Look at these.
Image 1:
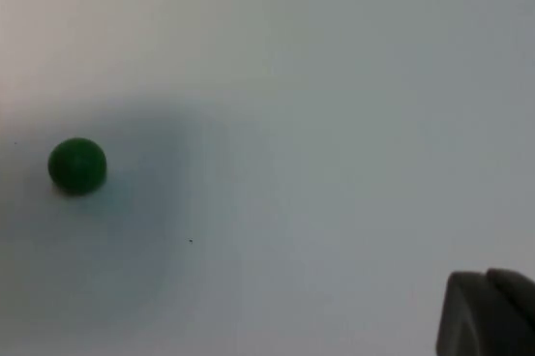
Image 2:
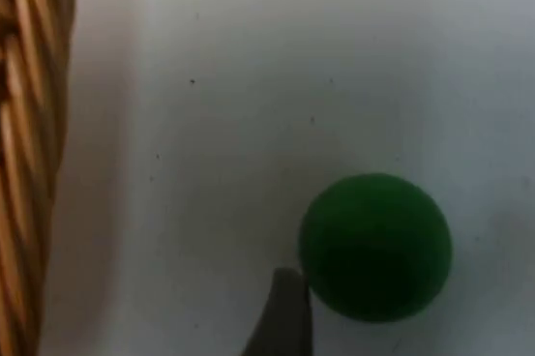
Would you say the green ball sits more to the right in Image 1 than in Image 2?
no
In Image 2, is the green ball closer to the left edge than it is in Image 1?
no
